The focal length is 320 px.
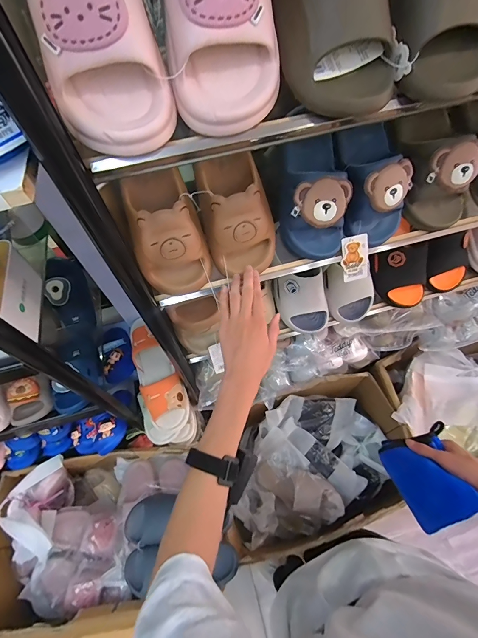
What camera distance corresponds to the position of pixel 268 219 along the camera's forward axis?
0.524 meters

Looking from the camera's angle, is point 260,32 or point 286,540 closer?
point 260,32

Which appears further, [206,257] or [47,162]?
[206,257]

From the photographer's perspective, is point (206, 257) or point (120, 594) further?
point (120, 594)

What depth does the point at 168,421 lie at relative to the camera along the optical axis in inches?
33.10

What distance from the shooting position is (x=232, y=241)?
0.500m

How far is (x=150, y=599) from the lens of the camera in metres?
0.322

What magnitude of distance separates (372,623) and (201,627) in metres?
0.168

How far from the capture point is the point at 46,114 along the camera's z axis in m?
0.269

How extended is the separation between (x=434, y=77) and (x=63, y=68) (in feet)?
1.165

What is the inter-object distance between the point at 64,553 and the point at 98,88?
1.137 meters

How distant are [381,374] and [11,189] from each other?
1.101 m

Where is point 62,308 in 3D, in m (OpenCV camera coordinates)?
(-0.454, -0.028, 0.820)

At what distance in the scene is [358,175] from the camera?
502mm

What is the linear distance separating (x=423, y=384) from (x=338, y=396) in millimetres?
286

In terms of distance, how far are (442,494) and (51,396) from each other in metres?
0.807

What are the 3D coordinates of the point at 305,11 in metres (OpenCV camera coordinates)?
(0.063, -0.289, 0.300)

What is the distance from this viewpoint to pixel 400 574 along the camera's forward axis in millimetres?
437

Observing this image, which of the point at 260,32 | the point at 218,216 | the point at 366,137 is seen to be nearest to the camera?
the point at 260,32

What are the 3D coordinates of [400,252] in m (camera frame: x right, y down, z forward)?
(0.368, -0.150, 0.726)

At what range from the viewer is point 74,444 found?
0.900 meters

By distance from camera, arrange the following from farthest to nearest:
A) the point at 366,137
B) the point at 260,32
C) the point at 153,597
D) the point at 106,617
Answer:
the point at 106,617
the point at 366,137
the point at 153,597
the point at 260,32

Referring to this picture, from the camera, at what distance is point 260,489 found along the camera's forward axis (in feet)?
3.583
